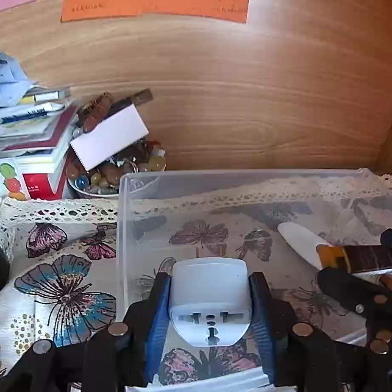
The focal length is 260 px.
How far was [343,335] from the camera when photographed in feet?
0.535

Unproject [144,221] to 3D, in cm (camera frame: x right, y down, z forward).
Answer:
(-5.2, 2.5, 25.4)

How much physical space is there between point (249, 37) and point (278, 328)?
11.88 inches

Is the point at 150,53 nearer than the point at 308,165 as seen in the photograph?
Yes

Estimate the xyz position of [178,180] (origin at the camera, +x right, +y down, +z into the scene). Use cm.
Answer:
(-1.5, -1.4, 22.4)

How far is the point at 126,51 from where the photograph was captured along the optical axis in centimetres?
24.9

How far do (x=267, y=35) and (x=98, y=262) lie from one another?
1.016 feet

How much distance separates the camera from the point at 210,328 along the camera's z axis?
104 mm

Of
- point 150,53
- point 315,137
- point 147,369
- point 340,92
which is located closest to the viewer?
point 147,369

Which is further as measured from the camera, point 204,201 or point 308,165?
point 308,165

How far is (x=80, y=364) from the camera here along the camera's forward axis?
63mm

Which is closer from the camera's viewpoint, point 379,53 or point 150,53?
point 150,53

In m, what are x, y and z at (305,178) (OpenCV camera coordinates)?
(0.140, -0.024, 0.313)

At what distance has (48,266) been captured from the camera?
7.55 inches

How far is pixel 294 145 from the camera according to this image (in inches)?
14.51

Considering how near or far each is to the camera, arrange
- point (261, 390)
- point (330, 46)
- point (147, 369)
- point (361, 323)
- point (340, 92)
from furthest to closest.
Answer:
point (340, 92) → point (330, 46) → point (361, 323) → point (261, 390) → point (147, 369)

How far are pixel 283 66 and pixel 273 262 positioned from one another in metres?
0.242

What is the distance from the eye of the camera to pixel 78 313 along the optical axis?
167mm

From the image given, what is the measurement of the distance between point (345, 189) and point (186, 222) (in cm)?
23.4

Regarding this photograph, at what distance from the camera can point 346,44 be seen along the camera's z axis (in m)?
0.275

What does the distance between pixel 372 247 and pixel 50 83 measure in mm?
349

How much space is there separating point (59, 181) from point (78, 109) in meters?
0.096

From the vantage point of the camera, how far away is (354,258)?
0.138 metres
